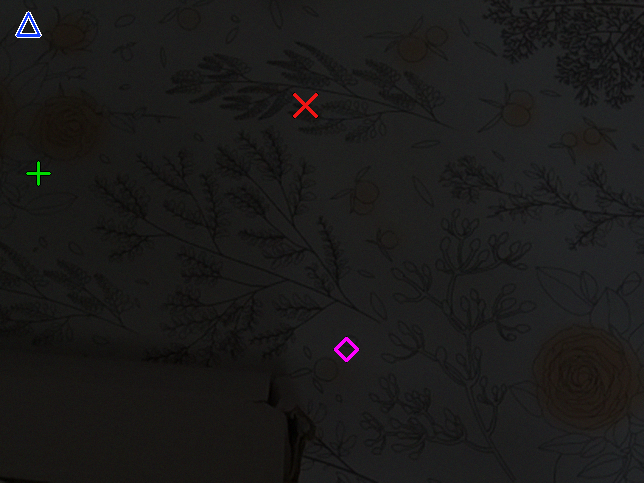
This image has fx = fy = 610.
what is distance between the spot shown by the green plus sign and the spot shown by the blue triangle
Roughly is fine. 6 cm.
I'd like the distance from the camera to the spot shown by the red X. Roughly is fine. 24 cm.
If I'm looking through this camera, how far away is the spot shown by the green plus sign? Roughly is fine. 23 cm.
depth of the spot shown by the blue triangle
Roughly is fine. 24 cm.
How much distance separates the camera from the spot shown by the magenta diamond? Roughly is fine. 23 cm.
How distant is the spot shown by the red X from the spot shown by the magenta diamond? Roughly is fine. 10 cm.
